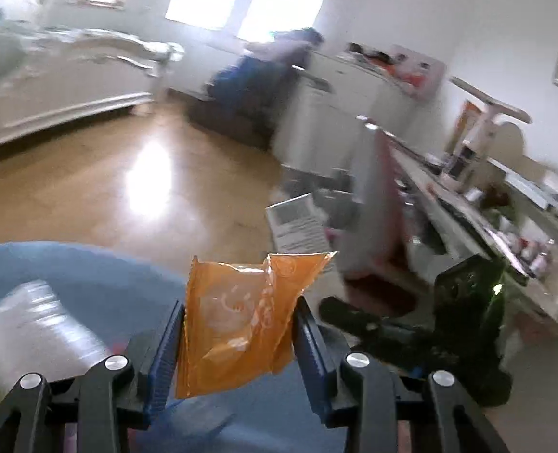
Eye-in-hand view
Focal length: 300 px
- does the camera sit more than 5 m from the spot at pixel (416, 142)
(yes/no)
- No
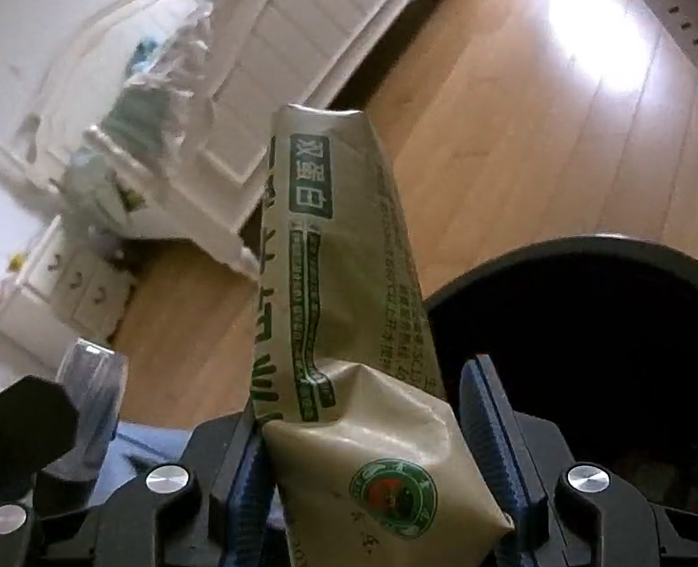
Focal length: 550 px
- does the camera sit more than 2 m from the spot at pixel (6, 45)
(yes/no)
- Yes
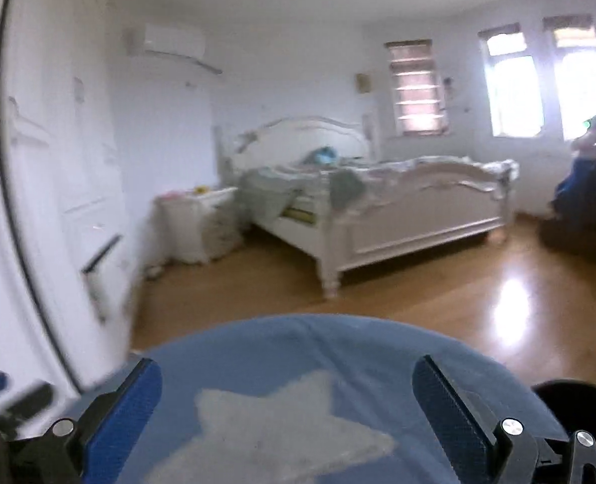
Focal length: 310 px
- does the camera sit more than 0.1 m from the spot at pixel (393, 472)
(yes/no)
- Yes
